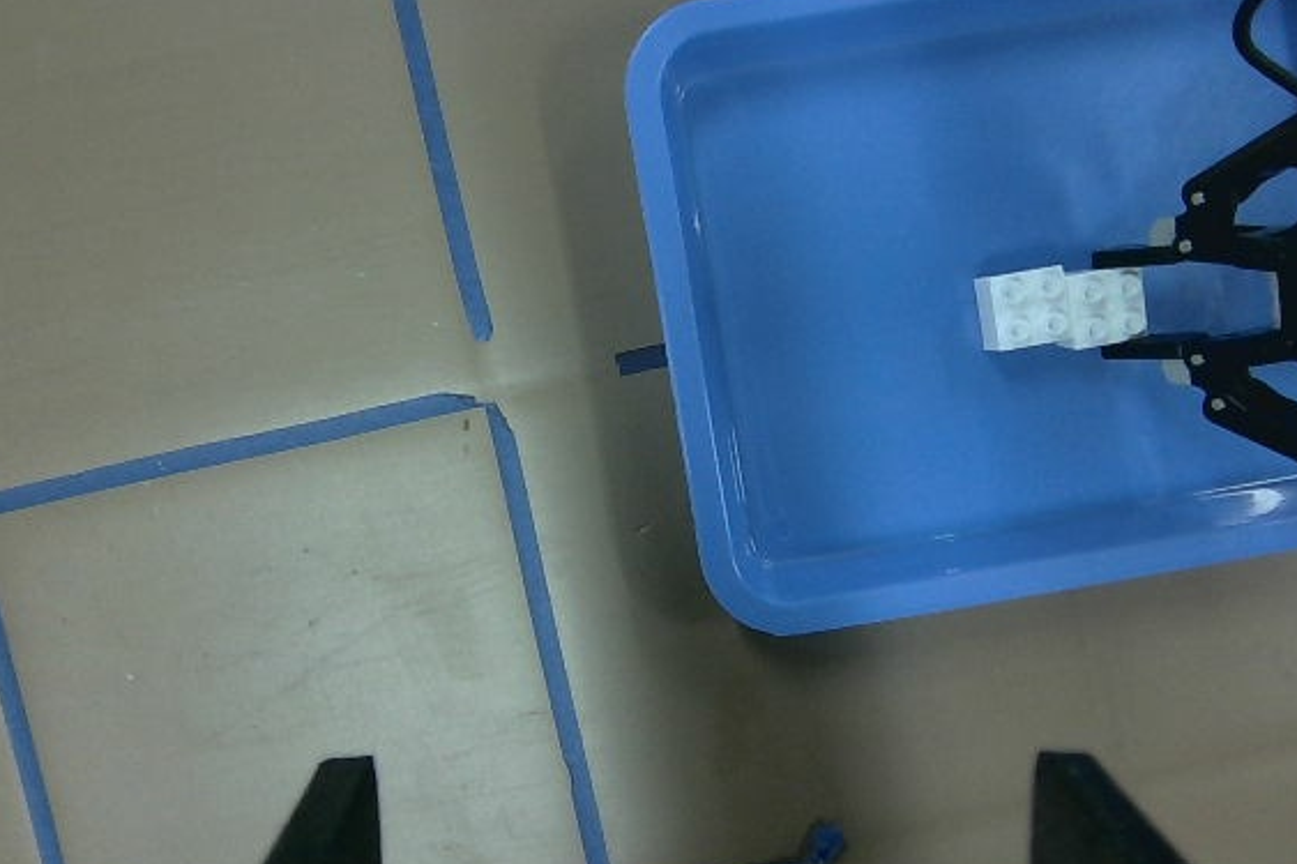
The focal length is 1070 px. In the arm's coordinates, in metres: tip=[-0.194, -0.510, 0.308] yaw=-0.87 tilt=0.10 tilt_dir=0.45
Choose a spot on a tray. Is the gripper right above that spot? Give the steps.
Tray: at (855, 473)
Where the gripper would land: (645, 499)
Offset right in the picture ≈ 0.094 m
Offset up in the picture ≈ 0.009 m
Picture right, in the arm's axes = (cos(yaw), sin(yaw)) = (cos(-0.87), sin(-0.87)) = (0.645, -0.764)
Picture up, in the arm's axes = (-sin(yaw), cos(yaw)) = (0.764, 0.645)
Move = offset right × picture right + offset up × picture up = 0.094 × (0.645, -0.764) + 0.009 × (0.764, 0.645) = (0.068, -0.066) m
New position = tip + move = (-0.194, -0.510) + (0.068, -0.066) = (-0.126, -0.576) m
Length of the move = √(0.068² + (-0.066)²) = 0.095 m
Lined up (within 0.02 m)? 0.095 ≥ 0.02, so no
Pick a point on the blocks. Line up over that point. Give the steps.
Blocks: at (1058, 307)
Where the gripper would land: (645, 499)
Offset right in the picture ≈ 0.176 m
Offset up in the picture ≈ 0.081 m
Picture right, in the arm's axes = (cos(yaw), sin(yaw)) = (cos(-0.87), sin(-0.87)) = (0.645, -0.764)
Picture up, in the arm's axes = (-sin(yaw), cos(yaw)) = (0.764, 0.645)
Move = offset right × picture right + offset up × picture up = 0.176 × (0.645, -0.764) + 0.081 × (0.764, 0.645) = (0.175, -0.082) m
New position = tip + move = (-0.194, -0.510) + (0.175, -0.082) = (-0.019, -0.592) m
Length of the move = √(0.175² + (-0.082)²) = 0.193 m
Lined up before the move (within 0.02 m)? 0.193 ≥ 0.02, so no
